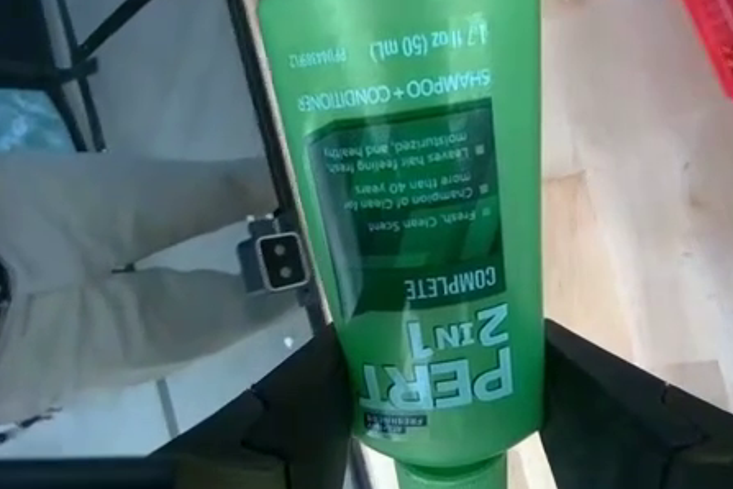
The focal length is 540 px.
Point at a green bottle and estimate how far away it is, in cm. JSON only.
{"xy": [400, 41], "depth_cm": 6.5}
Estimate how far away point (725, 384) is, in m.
0.294
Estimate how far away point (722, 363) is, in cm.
29.4
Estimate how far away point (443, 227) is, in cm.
7.5
